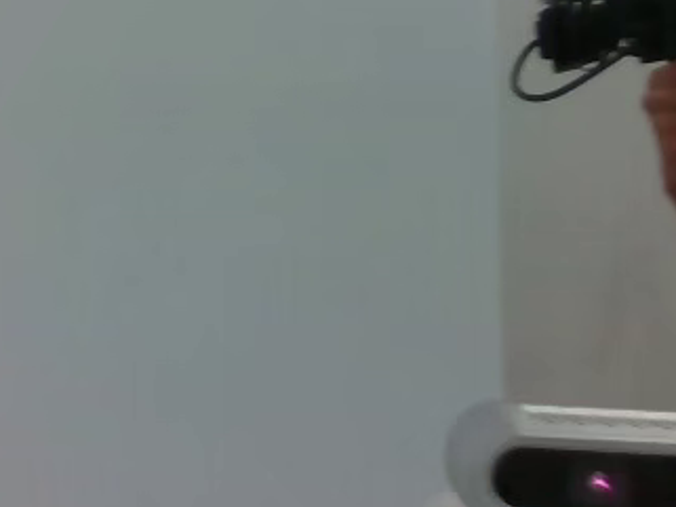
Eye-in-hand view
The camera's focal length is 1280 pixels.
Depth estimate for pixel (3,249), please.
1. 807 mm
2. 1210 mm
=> 1. 807 mm
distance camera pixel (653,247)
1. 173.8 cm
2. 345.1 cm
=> 1. 173.8 cm
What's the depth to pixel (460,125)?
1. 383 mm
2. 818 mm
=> 2. 818 mm
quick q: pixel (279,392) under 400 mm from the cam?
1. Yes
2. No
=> 2. No
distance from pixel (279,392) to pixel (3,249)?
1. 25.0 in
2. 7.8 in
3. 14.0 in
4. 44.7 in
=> 2. 7.8 in
